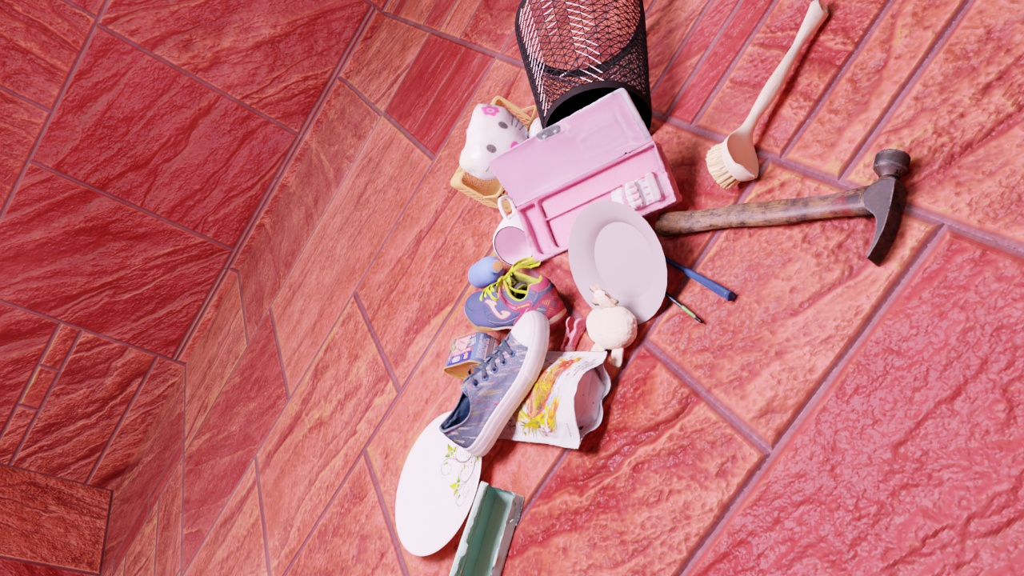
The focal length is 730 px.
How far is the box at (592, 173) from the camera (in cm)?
103.1
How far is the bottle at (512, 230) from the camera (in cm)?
129.2
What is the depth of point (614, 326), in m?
0.960
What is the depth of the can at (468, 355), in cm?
123.5
